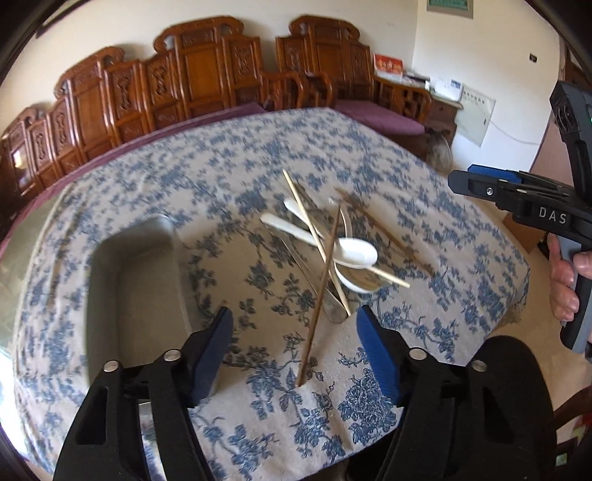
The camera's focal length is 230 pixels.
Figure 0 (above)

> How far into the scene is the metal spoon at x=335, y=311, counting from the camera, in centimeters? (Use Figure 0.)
Close to 22.8 centimeters.
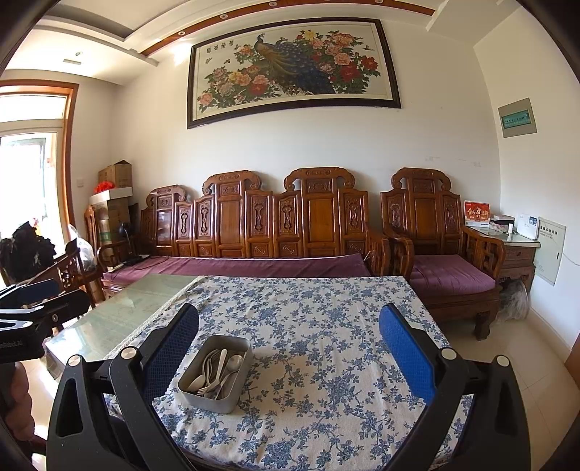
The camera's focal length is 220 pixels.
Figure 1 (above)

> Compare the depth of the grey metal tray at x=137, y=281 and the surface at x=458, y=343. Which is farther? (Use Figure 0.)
Looks like the grey metal tray at x=137, y=281.
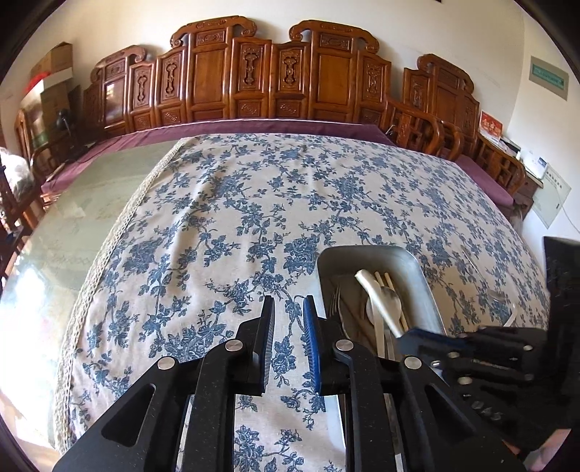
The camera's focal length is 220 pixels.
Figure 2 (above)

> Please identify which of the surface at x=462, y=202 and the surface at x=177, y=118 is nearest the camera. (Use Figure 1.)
It looks like the surface at x=462, y=202 is nearer.
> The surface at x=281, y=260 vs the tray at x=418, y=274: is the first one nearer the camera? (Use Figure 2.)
No.
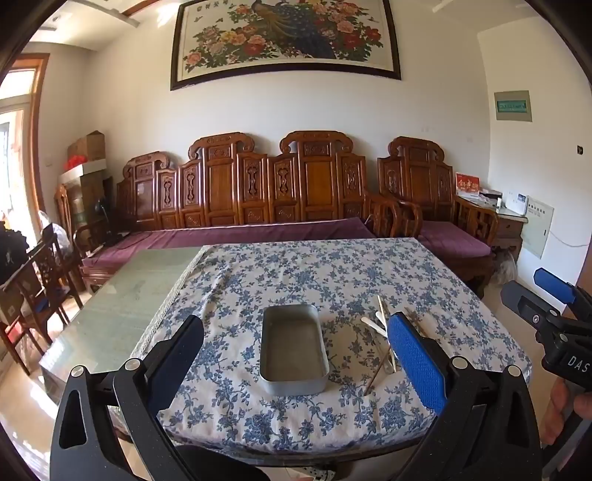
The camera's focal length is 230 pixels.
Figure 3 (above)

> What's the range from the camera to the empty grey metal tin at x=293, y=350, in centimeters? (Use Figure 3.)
I'd estimate 46.1 centimeters.
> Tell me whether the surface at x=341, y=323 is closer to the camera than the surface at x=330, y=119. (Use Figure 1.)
Yes.
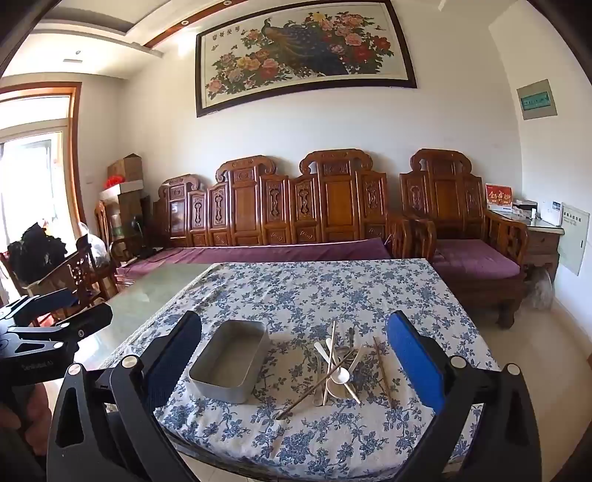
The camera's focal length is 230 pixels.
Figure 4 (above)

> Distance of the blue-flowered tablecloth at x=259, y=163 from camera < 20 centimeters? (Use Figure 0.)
No.
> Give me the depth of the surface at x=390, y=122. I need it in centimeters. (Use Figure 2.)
Looks like 103.6 centimeters.
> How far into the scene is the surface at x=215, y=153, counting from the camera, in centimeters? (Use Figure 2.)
I'd say 48.5 centimeters.
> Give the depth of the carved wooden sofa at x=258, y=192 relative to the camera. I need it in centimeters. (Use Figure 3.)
Roughly 157.4 centimeters from the viewpoint.
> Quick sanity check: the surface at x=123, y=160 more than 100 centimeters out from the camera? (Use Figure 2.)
No.
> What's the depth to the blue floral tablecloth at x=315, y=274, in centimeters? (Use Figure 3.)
It's about 75.0 centimeters away.
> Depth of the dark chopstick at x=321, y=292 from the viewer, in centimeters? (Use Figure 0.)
23.7 centimeters, roughly.
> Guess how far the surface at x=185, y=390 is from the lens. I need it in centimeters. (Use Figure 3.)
35.0 centimeters, roughly.
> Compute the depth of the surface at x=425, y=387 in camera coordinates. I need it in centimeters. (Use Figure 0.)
That's 5.7 centimeters.
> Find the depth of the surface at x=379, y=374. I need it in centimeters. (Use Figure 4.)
Maybe 39.1 centimeters.
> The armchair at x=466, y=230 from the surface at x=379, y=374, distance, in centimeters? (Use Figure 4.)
About 148.6 centimeters, straight-line.
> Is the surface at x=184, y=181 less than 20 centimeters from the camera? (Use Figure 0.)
No.
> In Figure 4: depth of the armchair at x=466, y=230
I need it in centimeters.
132.1 centimeters, roughly.
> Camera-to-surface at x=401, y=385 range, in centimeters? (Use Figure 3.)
Approximately 35.2 centimeters.
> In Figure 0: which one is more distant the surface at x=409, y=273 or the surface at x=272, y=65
I think the surface at x=272, y=65.
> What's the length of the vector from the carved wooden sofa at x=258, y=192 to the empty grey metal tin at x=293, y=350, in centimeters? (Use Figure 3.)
130.6 centimeters or so.
